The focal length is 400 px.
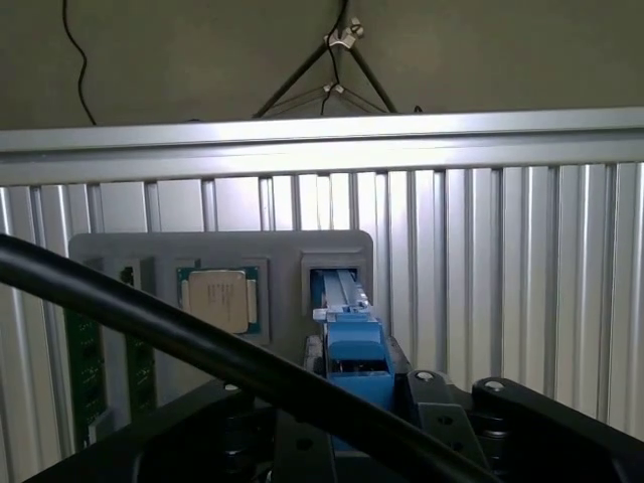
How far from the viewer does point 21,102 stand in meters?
1.063

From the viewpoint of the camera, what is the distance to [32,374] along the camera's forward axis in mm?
282

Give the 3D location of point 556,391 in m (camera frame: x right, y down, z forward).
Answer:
(0.173, 0.107, 0.288)

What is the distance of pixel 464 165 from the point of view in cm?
27.3

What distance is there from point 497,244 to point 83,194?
290 millimetres

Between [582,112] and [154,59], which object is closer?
[582,112]

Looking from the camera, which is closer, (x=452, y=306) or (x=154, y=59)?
(x=452, y=306)

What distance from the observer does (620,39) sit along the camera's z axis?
1089 mm

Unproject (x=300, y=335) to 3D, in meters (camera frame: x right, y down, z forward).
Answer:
(-0.014, 0.061, 0.268)

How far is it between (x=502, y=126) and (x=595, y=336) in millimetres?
167

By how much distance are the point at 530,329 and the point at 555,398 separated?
5.6 centimetres

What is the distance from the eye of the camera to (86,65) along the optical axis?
1058mm

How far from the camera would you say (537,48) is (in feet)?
3.556

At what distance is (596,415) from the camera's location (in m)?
0.290

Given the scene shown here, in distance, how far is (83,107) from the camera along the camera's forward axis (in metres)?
1.063

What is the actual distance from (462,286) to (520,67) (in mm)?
1060
